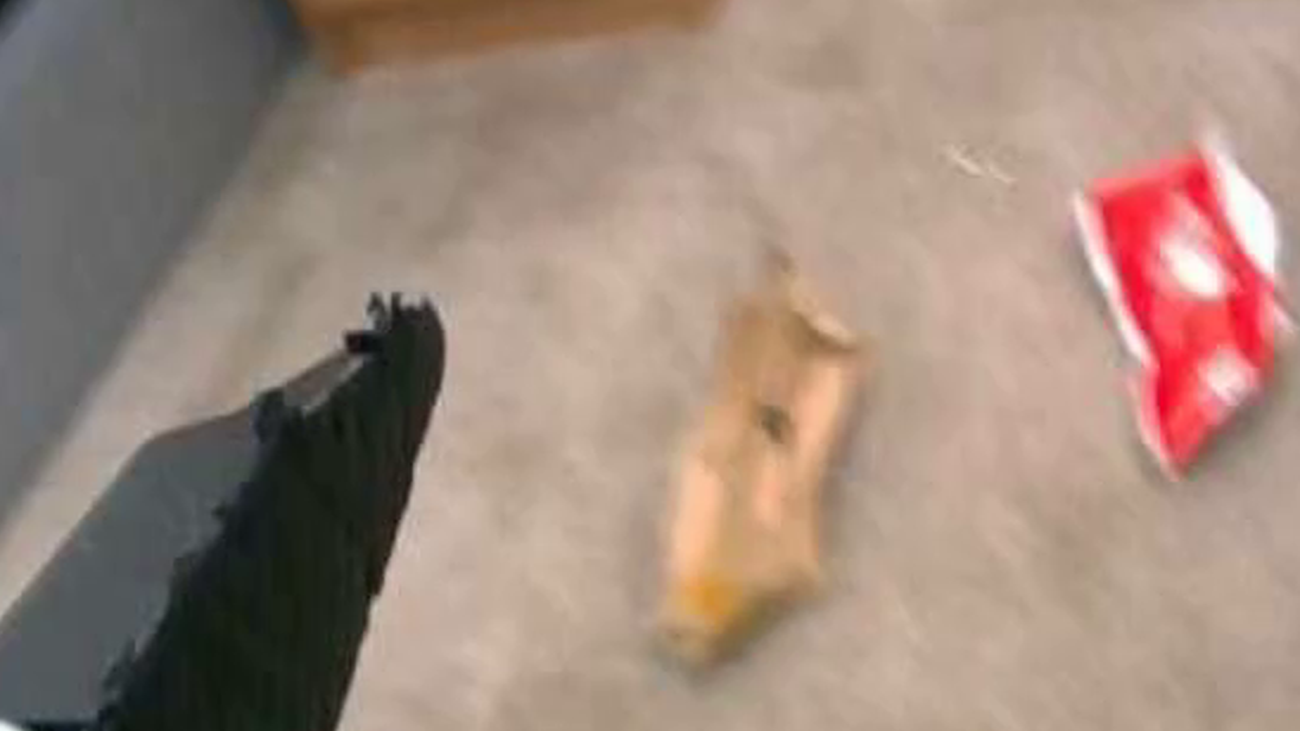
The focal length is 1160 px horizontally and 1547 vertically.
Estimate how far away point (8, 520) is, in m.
0.852
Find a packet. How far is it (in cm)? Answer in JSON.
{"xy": [1187, 290], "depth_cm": 60.9}
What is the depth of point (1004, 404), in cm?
65.4
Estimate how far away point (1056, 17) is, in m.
0.849
